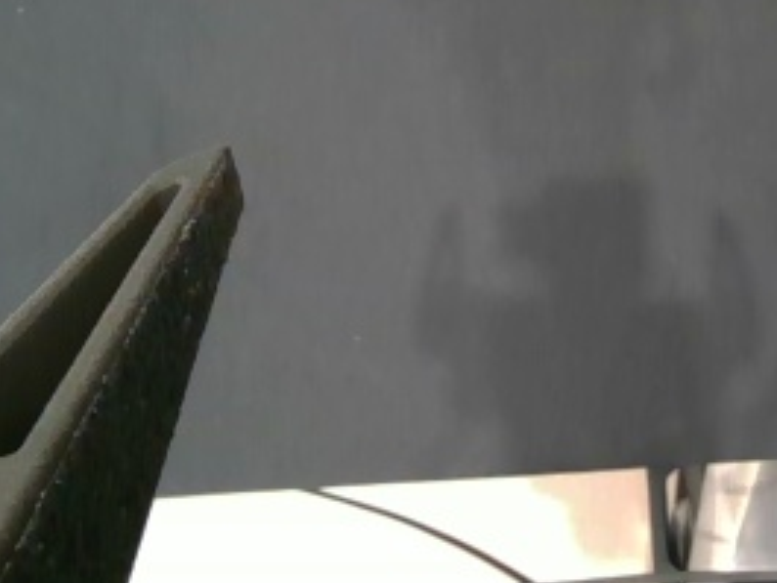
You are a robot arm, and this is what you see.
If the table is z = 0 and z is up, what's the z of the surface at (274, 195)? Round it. 0 cm.
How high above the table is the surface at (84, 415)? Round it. 30 cm.
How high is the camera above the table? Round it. 38 cm.
